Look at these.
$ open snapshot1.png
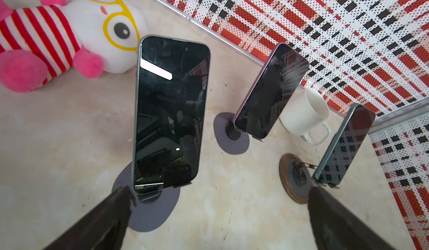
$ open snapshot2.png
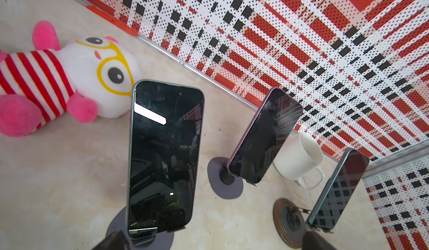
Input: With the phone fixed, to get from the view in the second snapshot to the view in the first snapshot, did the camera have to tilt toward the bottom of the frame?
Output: yes
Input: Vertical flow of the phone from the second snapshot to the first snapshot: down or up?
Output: up
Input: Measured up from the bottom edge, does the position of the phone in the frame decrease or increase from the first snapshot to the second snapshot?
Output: decrease
